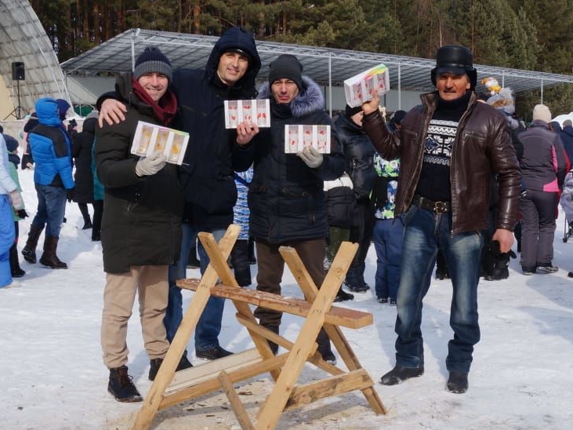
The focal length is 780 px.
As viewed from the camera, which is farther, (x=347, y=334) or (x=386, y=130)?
(x=347, y=334)

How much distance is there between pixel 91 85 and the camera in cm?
3286

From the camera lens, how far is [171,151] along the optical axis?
3.78 meters

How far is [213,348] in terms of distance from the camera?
5.32 meters

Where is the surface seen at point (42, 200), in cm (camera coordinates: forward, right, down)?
(932, -284, -16)

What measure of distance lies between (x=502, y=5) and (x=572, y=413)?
4684 cm

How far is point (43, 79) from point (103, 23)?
973 cm

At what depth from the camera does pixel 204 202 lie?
4748mm

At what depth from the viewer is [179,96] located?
462cm

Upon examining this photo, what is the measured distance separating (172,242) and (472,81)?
1970 mm

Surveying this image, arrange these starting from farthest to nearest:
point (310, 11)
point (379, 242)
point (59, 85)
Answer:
point (310, 11)
point (59, 85)
point (379, 242)

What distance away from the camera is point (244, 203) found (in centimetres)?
739

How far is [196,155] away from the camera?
4.67 meters

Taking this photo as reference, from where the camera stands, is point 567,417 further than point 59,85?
No

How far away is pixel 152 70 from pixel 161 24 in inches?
1262

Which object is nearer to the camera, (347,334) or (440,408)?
(440,408)

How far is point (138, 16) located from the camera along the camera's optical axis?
36.3 meters

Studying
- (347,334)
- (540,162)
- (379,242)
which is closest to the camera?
(347,334)

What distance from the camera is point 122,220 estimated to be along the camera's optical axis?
14.3ft

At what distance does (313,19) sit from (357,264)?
31105 millimetres

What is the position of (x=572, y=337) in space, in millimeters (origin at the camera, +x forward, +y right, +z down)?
(5841, 2193, 933)

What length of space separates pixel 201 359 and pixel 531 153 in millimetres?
5097

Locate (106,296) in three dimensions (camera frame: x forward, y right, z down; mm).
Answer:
(4410, -999, 454)
